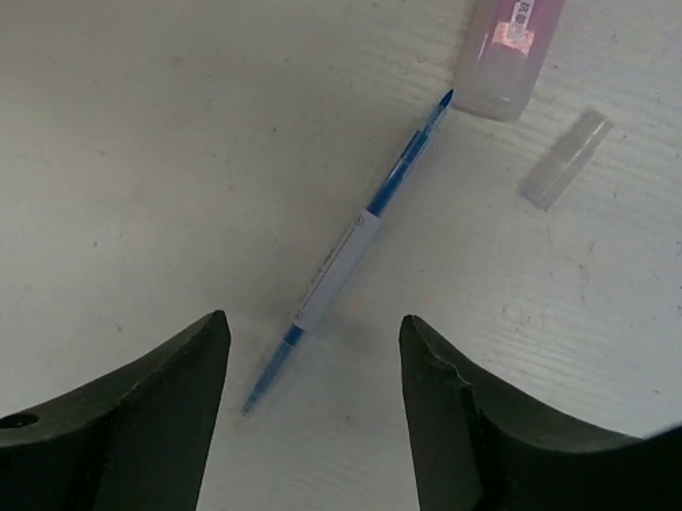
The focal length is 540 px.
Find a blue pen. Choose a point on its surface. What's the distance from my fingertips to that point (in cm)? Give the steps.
Where the fingertips would meet: at (313, 329), depth ≈ 14.9 cm
Blue pen: at (360, 233), depth ≈ 18.4 cm
Ahead = object depth - fingertip depth = 18.4 - 14.9 = 3.5 cm
Right of the fingertips ≈ 1.5 cm
Down from the fingertips ≈ -2.9 cm
Straight-line distance = √(ahead² + right² + down²) = √(3.5² + 1.5² + (-2.9)²) = 4.8 cm
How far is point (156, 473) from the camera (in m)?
0.090
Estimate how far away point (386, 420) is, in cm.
20.3
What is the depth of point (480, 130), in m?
0.174
